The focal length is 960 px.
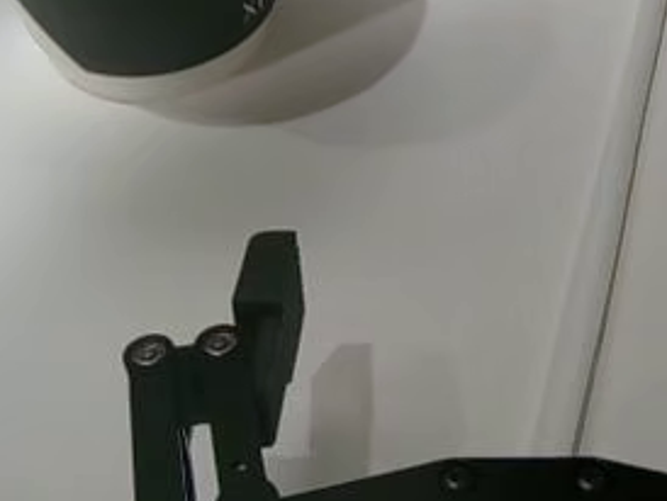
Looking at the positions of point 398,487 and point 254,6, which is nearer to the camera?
point 398,487

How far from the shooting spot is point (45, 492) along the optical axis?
7.49 inches

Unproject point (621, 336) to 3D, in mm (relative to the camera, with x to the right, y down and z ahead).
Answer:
(61, 18, 200)

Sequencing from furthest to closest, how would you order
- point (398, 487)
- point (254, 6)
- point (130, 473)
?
point (254, 6), point (130, 473), point (398, 487)

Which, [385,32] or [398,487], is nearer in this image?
[398,487]

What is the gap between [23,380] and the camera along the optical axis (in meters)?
0.20

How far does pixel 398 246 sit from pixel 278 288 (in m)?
0.06

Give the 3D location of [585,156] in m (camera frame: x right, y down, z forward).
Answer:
(0.061, -0.023, 0.228)

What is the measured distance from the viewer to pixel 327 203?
22.5cm

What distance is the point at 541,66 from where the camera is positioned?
0.810 ft

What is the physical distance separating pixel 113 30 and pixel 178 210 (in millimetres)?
44

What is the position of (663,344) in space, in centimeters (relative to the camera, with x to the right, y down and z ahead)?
(6.9, 2.0, 19.8)

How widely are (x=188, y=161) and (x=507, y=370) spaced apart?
0.303 ft

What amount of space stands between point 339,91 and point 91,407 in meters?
0.10

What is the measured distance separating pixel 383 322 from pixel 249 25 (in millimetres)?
85

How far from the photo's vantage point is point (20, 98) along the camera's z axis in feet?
0.82

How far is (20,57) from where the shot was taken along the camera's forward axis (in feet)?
0.85

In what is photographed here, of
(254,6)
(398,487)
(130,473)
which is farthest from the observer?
(254,6)

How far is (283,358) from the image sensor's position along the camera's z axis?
166 mm

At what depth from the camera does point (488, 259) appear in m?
0.21

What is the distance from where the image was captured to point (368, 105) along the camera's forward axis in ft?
0.80
